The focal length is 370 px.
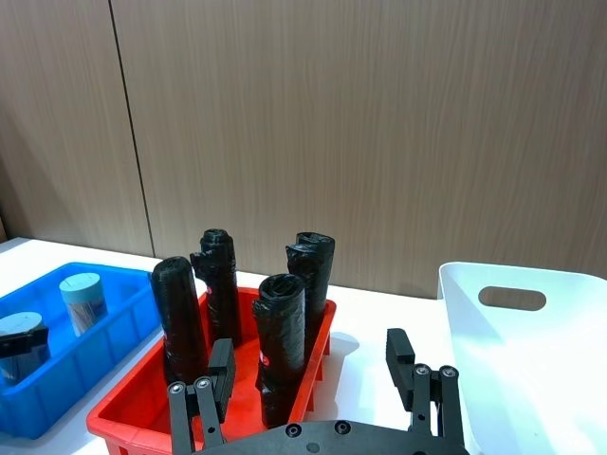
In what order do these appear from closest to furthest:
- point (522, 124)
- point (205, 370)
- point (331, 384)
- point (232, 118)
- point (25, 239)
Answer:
point (205, 370), point (331, 384), point (522, 124), point (232, 118), point (25, 239)

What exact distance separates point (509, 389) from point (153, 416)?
0.399 metres

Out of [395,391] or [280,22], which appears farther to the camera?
[280,22]

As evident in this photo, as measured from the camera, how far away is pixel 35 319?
420 mm

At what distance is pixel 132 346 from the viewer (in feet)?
1.624

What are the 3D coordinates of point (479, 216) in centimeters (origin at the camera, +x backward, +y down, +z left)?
(-53.9, -1.6, -25.8)

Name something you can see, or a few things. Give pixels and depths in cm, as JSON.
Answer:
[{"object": "red bin", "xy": [124, 412], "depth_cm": 34.3}]

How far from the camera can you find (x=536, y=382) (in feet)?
1.421

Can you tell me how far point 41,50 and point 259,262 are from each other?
1.810ft

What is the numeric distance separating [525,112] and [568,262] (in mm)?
222

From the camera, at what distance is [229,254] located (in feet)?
1.482

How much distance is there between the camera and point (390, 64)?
0.505m

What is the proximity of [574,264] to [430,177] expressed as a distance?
0.235 m

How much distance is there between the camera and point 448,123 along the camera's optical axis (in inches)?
19.99

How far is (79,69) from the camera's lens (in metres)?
0.662

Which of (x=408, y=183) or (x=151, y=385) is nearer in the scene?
(x=151, y=385)

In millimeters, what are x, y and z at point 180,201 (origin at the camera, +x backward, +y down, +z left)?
(-692, -49, 224)

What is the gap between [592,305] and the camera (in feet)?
1.442
